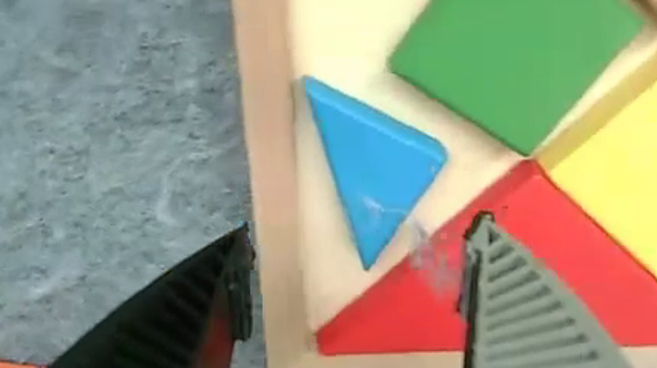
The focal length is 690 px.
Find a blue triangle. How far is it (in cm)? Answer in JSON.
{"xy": [373, 164], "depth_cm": 14.6}
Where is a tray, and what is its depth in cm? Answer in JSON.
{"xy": [257, 85], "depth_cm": 14.0}
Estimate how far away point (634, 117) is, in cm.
14.0
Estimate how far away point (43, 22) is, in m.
0.144
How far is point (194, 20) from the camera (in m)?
0.143
